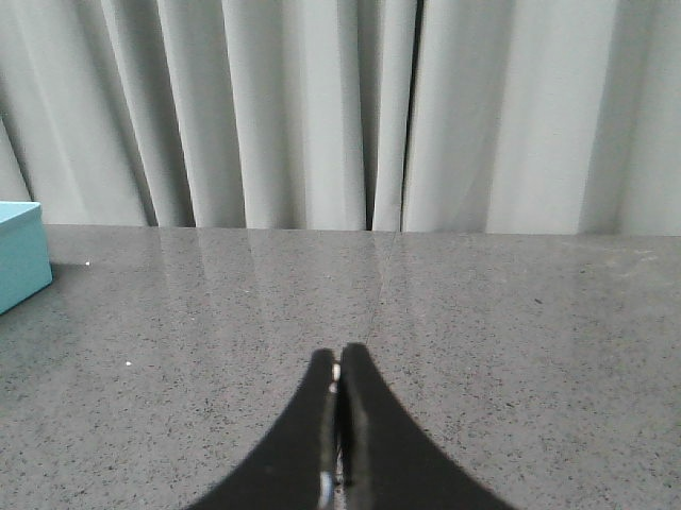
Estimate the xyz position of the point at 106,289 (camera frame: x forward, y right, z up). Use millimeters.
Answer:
(636, -278, -56)

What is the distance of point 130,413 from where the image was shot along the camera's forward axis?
16.83 inches

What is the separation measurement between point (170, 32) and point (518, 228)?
0.55m

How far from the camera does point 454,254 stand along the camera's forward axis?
2.198 ft

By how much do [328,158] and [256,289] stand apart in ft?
0.74

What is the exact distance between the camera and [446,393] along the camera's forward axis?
42.7 cm

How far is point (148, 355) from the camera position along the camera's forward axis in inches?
19.77

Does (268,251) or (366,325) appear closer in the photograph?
(366,325)

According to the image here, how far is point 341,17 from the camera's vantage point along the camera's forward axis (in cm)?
65.0

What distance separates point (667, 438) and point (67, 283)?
645mm

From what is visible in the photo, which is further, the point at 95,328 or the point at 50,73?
the point at 50,73

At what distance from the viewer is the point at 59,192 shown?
85.8 centimetres

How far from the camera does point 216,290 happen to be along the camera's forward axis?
0.62m

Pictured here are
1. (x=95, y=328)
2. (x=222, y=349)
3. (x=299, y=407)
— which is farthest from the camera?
(x=95, y=328)

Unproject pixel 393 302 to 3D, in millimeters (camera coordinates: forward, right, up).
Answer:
(567, 61, -64)

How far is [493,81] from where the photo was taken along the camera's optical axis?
26.57 inches

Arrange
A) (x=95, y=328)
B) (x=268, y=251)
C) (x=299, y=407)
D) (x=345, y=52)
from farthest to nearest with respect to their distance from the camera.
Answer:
(x=268, y=251), (x=345, y=52), (x=95, y=328), (x=299, y=407)

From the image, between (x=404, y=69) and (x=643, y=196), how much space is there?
0.35 meters

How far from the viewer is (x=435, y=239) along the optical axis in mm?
717

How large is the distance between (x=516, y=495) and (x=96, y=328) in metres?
0.43

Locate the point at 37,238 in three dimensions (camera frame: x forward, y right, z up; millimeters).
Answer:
(621, -352, 5)

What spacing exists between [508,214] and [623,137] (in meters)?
0.17

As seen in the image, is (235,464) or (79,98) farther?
(79,98)
